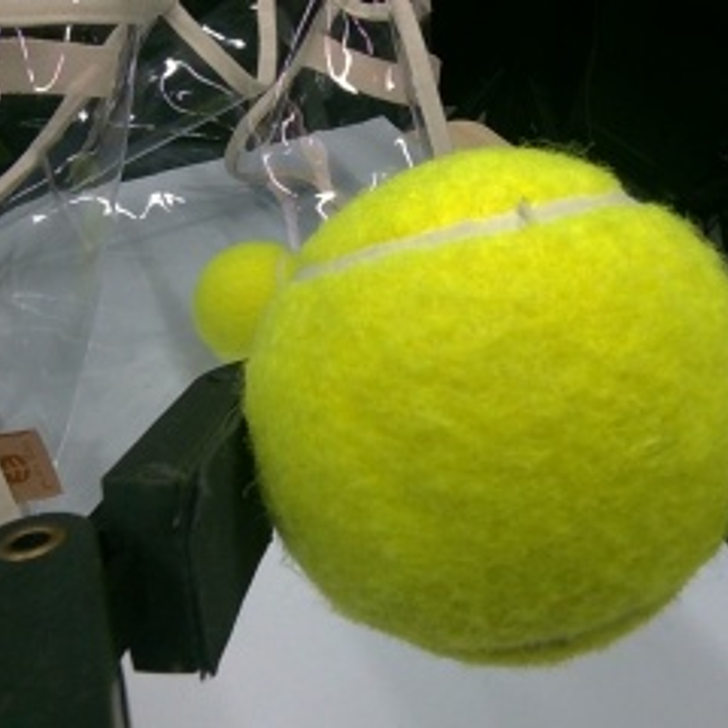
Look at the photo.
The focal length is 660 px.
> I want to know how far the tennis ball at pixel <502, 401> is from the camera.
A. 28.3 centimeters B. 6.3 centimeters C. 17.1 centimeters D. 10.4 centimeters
B
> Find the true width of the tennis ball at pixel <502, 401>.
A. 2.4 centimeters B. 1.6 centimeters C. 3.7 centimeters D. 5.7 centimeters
D
